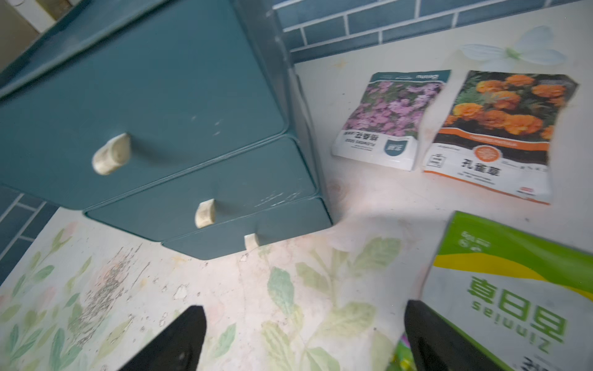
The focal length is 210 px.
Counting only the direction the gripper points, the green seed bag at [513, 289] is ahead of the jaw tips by 6.3 centimetres.
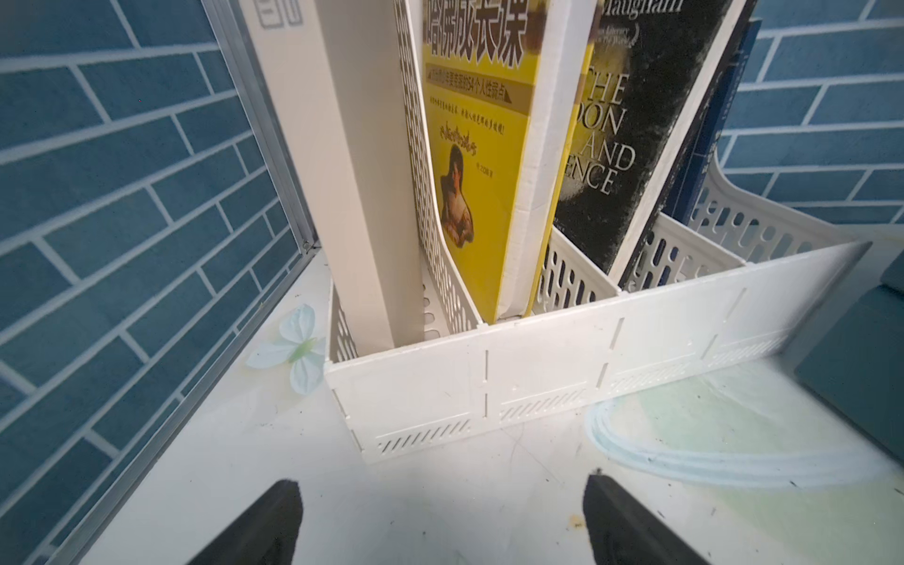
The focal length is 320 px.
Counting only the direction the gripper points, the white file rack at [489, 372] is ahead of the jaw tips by 8.1 centimetres.
